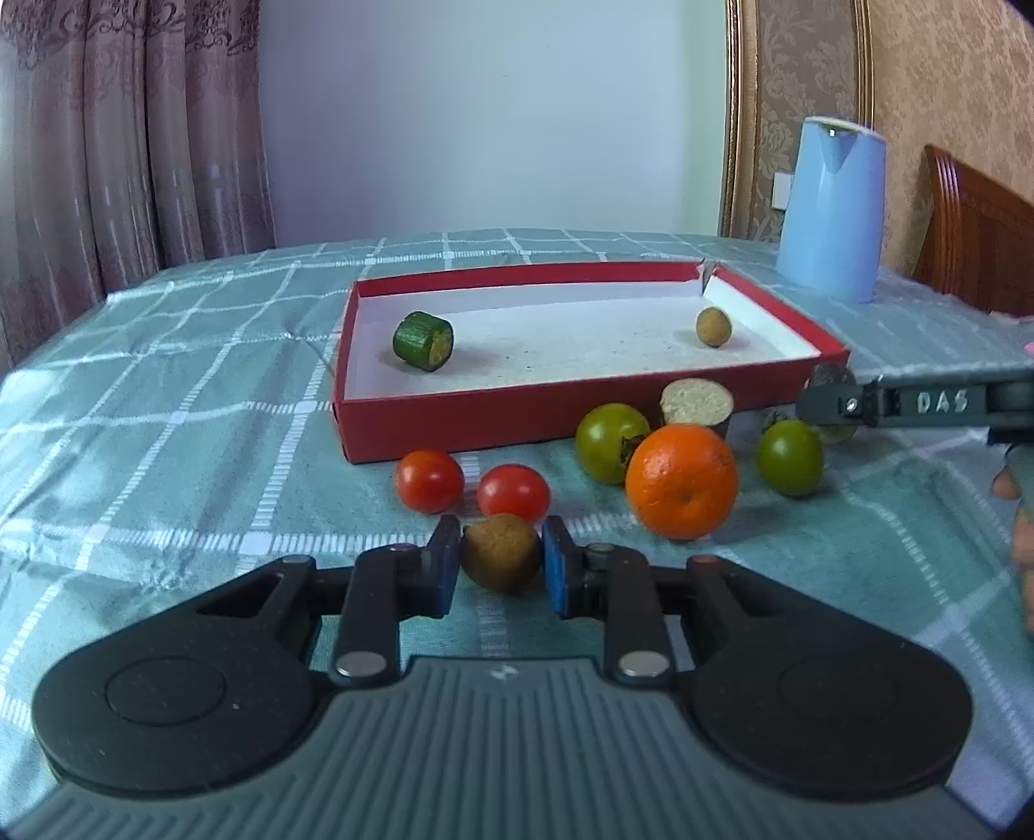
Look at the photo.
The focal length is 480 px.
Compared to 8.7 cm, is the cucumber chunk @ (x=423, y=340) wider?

No

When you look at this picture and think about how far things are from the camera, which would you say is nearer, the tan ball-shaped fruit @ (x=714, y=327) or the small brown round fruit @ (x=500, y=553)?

The small brown round fruit is nearer the lens.

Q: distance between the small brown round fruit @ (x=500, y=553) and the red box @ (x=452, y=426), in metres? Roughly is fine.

Looks like 0.09 m.

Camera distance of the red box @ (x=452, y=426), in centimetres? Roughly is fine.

The depth is 21 cm.

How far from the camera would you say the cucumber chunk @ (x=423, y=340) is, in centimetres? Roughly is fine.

Approximately 27 cm.

